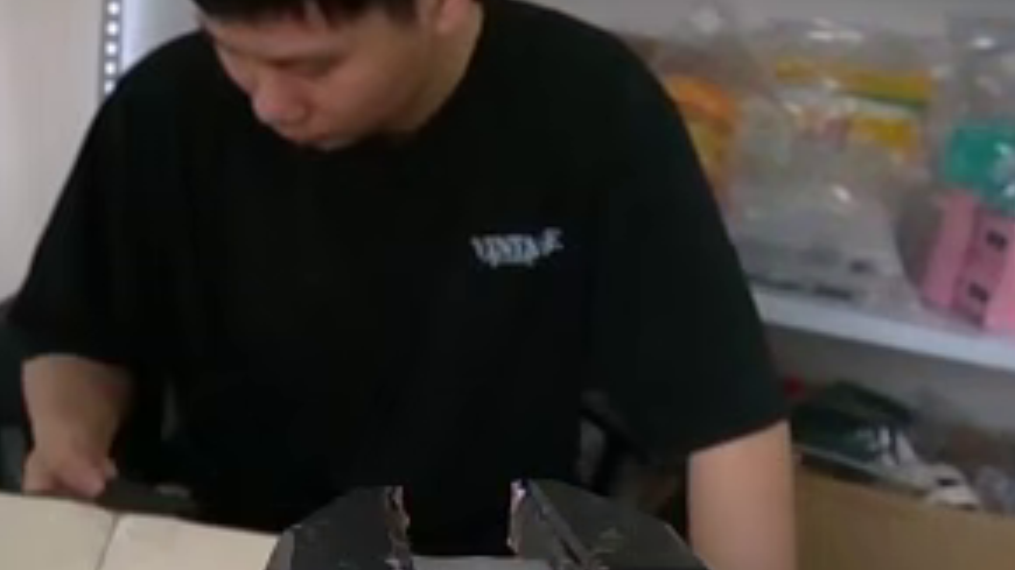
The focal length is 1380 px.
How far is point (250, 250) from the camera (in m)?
0.999
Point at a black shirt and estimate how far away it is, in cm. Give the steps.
Position in the image: (386, 309)
Endpoints: (146, 376), (687, 144)
Span in pixels = sqrt((687 - 146)**2 + (376 - 144)**2) = 589 px
Actual span ~ 44.9 cm
Distance = focal length * actual span / span in pixels = 1380 * 44.9 / 589 = 105.2 cm
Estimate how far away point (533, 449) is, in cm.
106.7
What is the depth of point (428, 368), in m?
1.013
